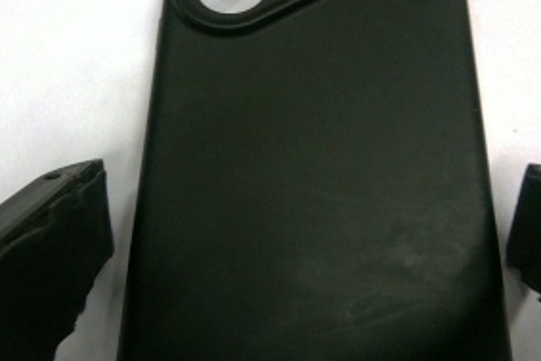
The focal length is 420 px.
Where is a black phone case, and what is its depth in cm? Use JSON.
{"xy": [314, 279], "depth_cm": 7.6}
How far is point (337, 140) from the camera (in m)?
0.093
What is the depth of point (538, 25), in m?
0.115
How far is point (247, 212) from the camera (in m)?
0.088
